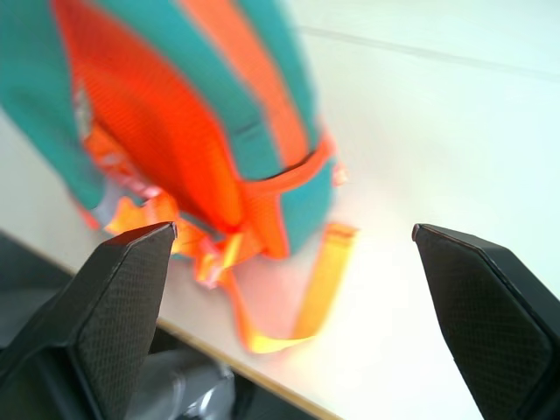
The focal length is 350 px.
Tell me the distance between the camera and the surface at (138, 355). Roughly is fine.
Maybe 0.08 meters.
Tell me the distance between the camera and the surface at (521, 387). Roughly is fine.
Maybe 0.06 meters.
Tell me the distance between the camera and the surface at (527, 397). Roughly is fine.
Maybe 0.06 meters.
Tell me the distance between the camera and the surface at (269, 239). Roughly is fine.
Maybe 0.21 meters.
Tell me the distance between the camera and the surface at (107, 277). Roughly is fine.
Maybe 0.07 meters.
